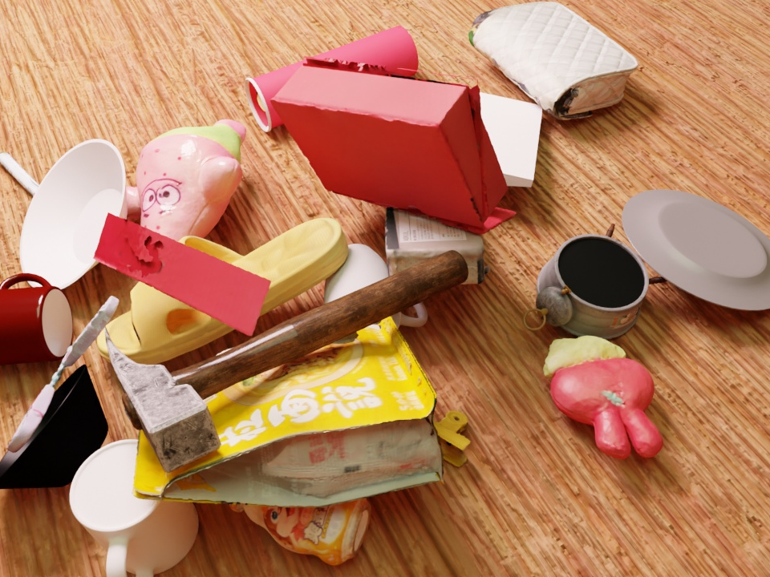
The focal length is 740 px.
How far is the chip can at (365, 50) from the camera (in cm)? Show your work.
Opposite edges: (250, 109), (414, 41)
Real size across the view ≈ 23.0 cm
Size in the image = √((414 - 250)² + (109 - 41)²) = 178 px
Distance from the camera = focal length · real size / size in the image = 740 · 23.0 / 178 = 95.6 cm
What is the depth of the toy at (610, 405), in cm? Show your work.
Opposite edges: (553, 341), (662, 447)
Real size across the view ≈ 13.3 cm
Size in the image = √((662 - 553)² + (447 - 341)²) = 152 px
Distance from the camera = focal length · real size / size in the image = 740 · 13.3 / 152 = 64.8 cm
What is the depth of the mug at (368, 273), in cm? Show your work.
Opposite edges: (325, 283), (427, 316)
Real size across the view ≈ 10.7 cm
Size in the image = √((427 - 325)² + (316 - 283)²) = 107 px
Distance from the camera = focal length · real size / size in the image = 740 · 10.7 / 107 = 74.0 cm
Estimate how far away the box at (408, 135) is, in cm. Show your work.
Opposite edges: (273, 106), (502, 170)
Real size across the view ≈ 25.0 cm
Size in the image = √((502 - 273)² + (170 - 106)²) = 238 px
Distance from the camera = focal length · real size / size in the image = 740 · 25.0 / 238 = 77.7 cm
